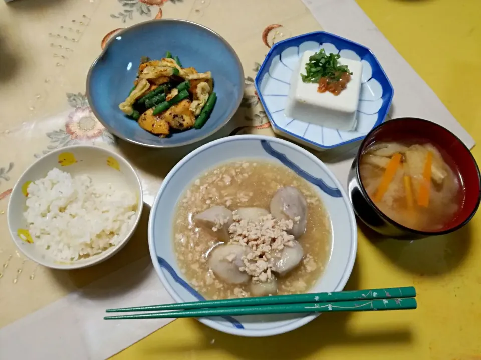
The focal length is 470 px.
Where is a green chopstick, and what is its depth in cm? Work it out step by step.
Pixel: (281, 308)
Edges: (103, 318), (417, 303)
Apparent size = √((417 - 103)² + (318 - 303)²) = 314 px
Physical size ≈ 22.0 cm
Depth = focal length × physical size / apparent size = 470 × 22.0 / 314 = 32.9 cm
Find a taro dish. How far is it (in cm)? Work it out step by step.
Pixel: (251, 232)
Edges: (173, 229), (331, 233)
Apparent size = √((331 - 173)² + (233 - 229)²) = 158 px
Physical size ≈ 12.7 cm
Depth = focal length × physical size / apparent size = 470 × 12.7 / 158 = 37.8 cm
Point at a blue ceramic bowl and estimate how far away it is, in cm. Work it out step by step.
Pixel: (155, 46)
Edges: (86, 87), (241, 66)
Apparent size = √((241 - 86)² + (87 - 66)²) = 156 px
Physical size ≈ 14.9 cm
Depth = focal length × physical size / apparent size = 470 × 14.9 / 156 = 44.9 cm
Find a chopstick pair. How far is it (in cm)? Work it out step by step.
Pixel: (281, 304)
Edges: (106, 317), (414, 299)
Apparent size = √((414 - 106)² + (317 - 299)²) = 309 px
Physical size ≈ 21.9 cm
Depth = focal length × physical size / apparent size = 470 × 21.9 / 309 = 33.3 cm
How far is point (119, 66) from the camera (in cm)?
45.6
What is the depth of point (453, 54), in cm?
50.7
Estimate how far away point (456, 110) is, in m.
0.478
